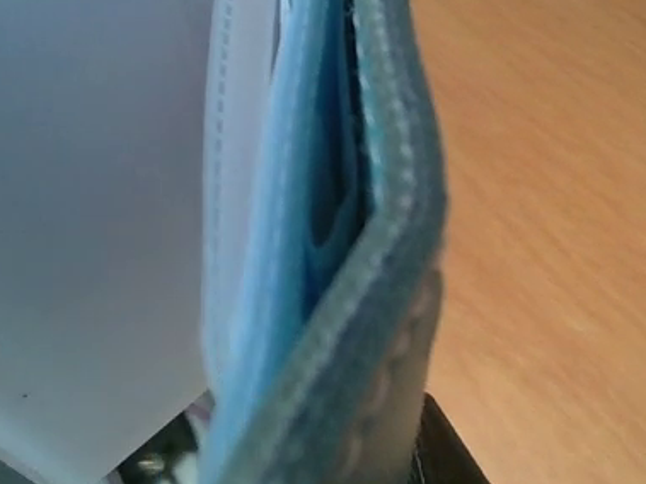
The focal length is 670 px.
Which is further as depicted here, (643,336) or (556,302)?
(556,302)

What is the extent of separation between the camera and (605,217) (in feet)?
1.22

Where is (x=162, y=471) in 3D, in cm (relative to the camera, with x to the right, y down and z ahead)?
(-11.5, 16.4, 49.8)

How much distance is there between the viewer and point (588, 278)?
370 millimetres

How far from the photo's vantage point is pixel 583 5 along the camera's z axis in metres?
0.40

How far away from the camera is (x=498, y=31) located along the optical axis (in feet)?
1.41

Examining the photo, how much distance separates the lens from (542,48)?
410mm

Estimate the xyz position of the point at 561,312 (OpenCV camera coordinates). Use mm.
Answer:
(134, 39, 375)

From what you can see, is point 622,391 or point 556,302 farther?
point 556,302

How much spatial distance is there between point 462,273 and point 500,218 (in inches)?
1.59

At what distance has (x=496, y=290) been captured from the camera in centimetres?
39.8

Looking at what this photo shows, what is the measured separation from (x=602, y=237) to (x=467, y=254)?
0.08 metres

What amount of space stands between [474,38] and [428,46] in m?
0.03

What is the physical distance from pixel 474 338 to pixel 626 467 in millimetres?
103

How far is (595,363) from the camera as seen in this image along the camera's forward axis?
0.36 m

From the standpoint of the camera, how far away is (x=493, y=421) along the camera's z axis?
1.261ft

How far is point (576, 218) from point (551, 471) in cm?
13.9

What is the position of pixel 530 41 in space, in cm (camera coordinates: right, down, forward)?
(13.3, -12.8, 41.5)

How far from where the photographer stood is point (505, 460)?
0.38 m

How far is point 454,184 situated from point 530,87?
7.7cm
